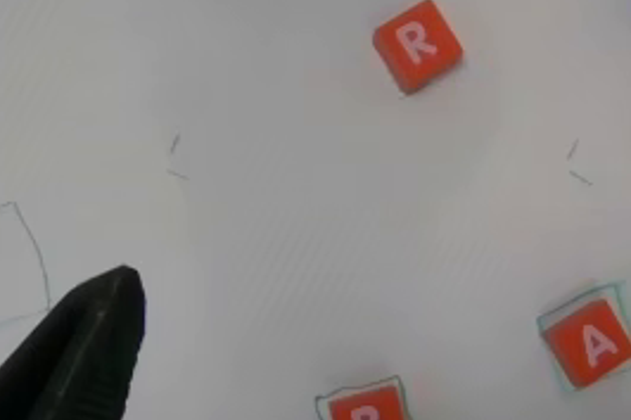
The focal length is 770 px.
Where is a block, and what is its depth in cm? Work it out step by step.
Pixel: (418, 48)
Edge pixels: (399, 17), (437, 77)
Span in pixels = √((437 − 399)² + (77 − 17)²) = 71 px
True span ≈ 3.1 cm
Distance from the camera = focal length × true span / span in pixels = 770 × 3.1 / 71 = 33.6 cm
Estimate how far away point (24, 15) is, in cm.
33.5
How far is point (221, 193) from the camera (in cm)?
34.2
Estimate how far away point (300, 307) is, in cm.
34.4
